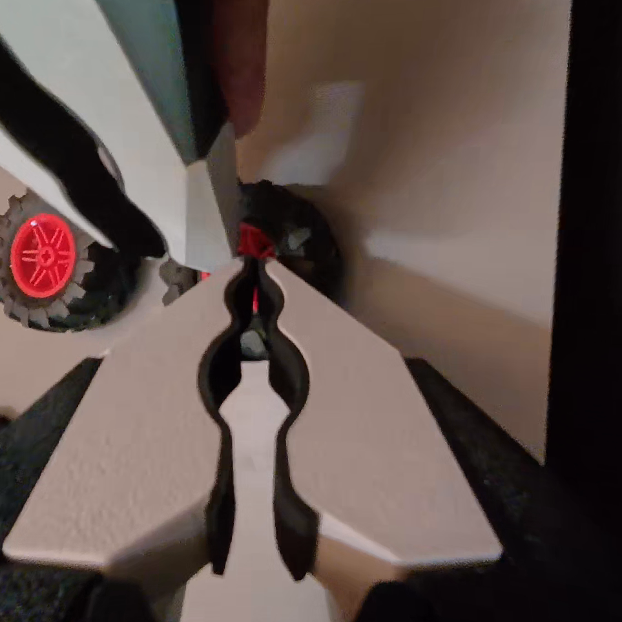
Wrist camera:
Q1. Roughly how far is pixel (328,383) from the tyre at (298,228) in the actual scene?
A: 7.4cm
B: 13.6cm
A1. A

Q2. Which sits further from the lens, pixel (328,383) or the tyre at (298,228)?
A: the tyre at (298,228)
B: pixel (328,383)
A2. A

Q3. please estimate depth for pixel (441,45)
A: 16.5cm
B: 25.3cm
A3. A

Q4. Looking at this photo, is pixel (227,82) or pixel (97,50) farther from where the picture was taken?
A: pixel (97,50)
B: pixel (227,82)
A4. B

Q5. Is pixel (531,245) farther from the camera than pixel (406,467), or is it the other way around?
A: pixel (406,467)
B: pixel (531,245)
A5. B

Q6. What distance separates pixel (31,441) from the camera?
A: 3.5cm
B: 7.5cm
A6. B

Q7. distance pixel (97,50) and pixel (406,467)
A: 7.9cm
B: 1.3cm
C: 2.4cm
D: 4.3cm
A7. A

